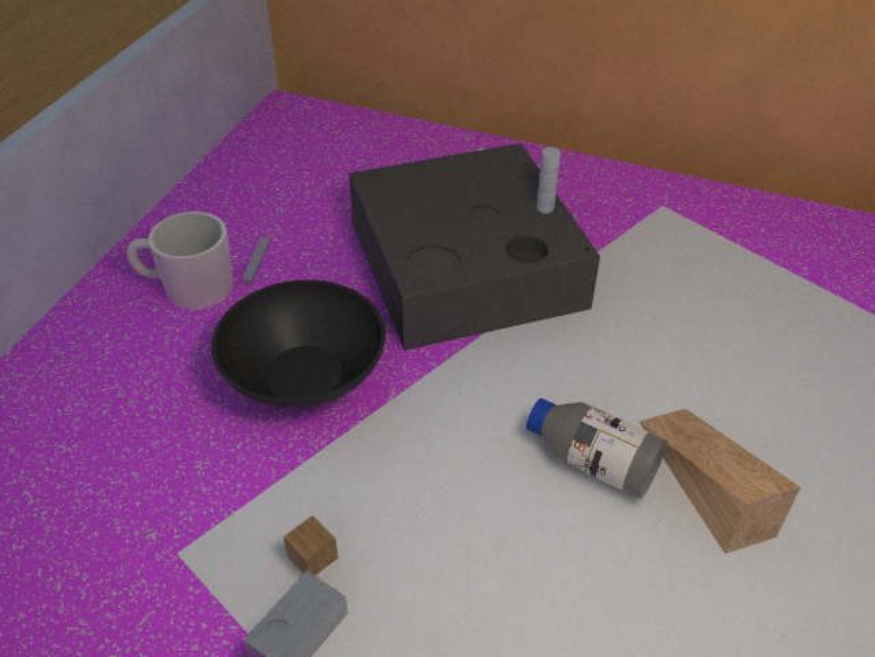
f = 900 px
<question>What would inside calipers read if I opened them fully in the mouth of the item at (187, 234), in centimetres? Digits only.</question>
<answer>7</answer>
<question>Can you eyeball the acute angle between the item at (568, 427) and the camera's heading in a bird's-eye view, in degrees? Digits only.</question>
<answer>58</answer>
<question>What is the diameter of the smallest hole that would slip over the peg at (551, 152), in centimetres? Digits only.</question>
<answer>2</answer>
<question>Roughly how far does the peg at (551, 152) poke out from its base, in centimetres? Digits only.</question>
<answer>7</answer>
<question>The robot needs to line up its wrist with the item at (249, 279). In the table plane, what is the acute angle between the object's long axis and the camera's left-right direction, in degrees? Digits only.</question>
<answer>82</answer>
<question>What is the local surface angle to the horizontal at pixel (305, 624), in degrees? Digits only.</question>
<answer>0</answer>
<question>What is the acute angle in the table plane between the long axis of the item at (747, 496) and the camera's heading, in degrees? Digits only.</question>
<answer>19</answer>
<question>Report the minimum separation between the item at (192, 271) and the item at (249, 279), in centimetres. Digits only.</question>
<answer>1</answer>
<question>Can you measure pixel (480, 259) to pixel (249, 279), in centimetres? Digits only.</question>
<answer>24</answer>
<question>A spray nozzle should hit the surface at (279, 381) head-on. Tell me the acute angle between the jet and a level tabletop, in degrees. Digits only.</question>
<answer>90</answer>
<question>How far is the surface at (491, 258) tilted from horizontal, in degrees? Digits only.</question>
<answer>0</answer>
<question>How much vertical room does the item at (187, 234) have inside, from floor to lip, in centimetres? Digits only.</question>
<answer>6</answer>
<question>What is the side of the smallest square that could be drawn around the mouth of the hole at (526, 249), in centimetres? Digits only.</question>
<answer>4</answer>
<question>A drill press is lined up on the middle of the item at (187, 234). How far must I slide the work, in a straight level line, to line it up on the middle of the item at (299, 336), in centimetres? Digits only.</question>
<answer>18</answer>
